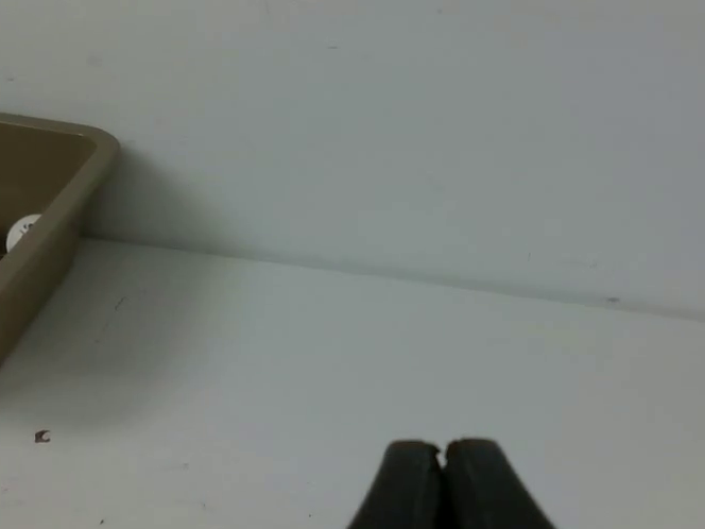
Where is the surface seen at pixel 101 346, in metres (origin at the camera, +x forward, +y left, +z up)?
(0.602, 0.153, -0.050)

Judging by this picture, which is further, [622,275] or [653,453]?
[622,275]

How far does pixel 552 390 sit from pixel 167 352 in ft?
0.789

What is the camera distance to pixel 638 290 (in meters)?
0.675

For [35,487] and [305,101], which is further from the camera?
[305,101]

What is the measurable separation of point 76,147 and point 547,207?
316mm

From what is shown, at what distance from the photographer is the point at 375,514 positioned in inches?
3.74

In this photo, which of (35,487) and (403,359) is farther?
(403,359)

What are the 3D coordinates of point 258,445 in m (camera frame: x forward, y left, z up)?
(0.537, 0.052, -0.100)

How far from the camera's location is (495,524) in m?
0.092

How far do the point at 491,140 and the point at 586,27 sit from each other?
95 mm

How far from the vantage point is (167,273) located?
0.679 m

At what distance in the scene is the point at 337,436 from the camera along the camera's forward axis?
0.548 metres

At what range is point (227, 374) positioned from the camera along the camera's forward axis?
58.7cm

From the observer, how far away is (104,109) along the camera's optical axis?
0.658 metres

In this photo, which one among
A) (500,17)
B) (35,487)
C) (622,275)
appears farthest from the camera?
(622,275)

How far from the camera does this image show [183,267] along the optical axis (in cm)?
68.6

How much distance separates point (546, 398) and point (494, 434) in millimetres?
51

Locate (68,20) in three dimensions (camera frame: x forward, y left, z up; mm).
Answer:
(628, 180, 155)

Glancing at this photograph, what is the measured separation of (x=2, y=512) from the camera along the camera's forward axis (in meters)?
0.484

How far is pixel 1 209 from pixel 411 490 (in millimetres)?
629

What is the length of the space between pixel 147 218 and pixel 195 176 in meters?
0.053

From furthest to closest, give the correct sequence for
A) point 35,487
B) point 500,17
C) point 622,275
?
point 622,275 > point 500,17 > point 35,487
